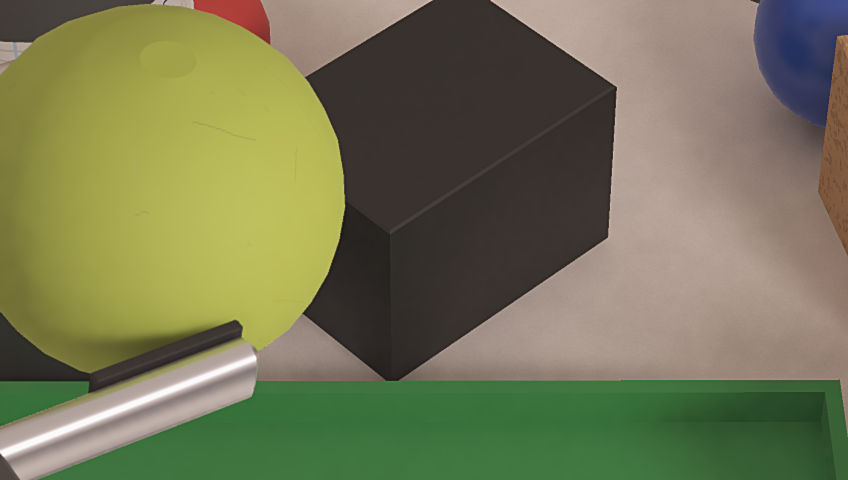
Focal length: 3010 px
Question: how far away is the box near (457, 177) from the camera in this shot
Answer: Estimated at 940 millimetres.

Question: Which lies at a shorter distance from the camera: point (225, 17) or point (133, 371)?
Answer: It looks like point (133, 371) is nearer.

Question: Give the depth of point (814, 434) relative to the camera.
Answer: About 953 millimetres from the camera.

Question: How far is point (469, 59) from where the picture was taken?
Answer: 979 millimetres or so.

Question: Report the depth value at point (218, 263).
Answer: It's about 496 millimetres away.

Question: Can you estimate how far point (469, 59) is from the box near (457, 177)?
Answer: About 56 millimetres apart.

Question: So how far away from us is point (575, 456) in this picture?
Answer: Approximately 946 millimetres.

